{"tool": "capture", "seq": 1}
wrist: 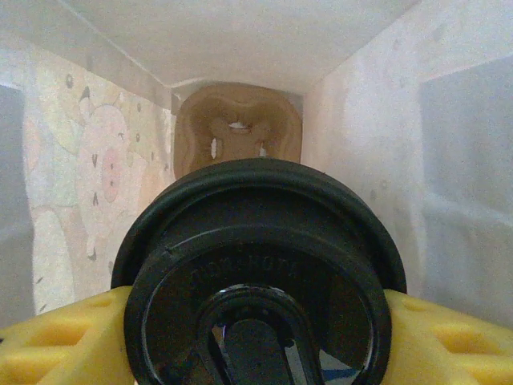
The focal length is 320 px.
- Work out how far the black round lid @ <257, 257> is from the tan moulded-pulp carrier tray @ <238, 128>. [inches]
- 9 inches
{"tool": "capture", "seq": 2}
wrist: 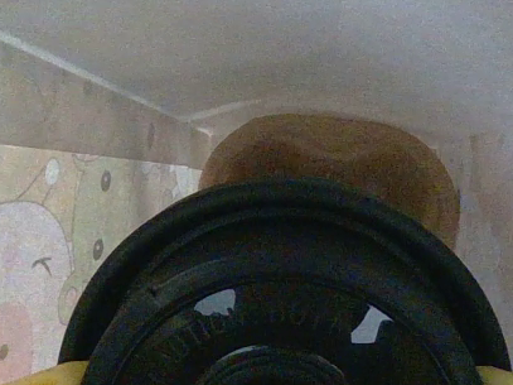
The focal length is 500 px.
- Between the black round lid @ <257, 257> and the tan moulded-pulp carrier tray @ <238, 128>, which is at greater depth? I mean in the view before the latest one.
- The tan moulded-pulp carrier tray
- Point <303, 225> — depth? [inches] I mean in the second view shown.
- 3 inches
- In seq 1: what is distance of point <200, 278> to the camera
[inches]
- 3 inches
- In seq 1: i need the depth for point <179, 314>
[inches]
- 3 inches
